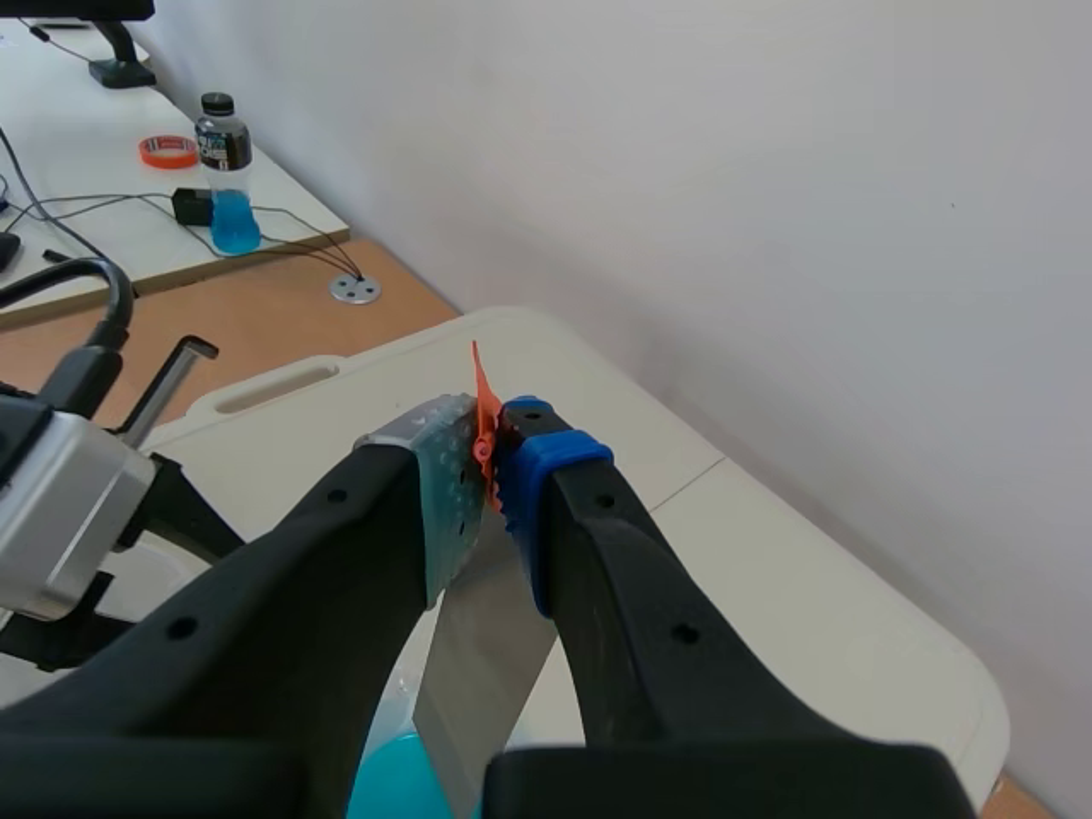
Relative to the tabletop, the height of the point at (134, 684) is 33cm.
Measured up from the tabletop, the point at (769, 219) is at 14cm.
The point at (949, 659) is 0cm above the tabletop.
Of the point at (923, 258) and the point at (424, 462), the point at (923, 258) is lower.
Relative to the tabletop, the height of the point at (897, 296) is 14cm.
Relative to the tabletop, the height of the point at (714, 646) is 34cm.
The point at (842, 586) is 0cm above the tabletop.
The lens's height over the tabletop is 39cm.
